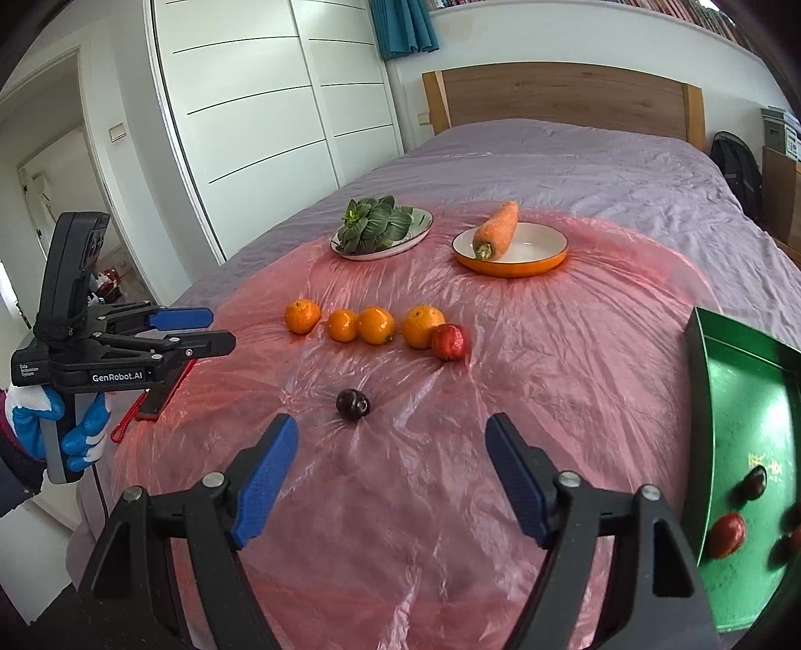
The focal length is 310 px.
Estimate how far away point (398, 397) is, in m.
0.253
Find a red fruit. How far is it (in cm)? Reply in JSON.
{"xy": [449, 339], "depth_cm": 27.0}
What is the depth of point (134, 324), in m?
0.188
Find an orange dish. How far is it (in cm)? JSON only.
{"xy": [538, 249], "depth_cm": 39.5}
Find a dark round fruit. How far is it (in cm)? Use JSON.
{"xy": [351, 402], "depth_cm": 25.0}
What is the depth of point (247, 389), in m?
0.303
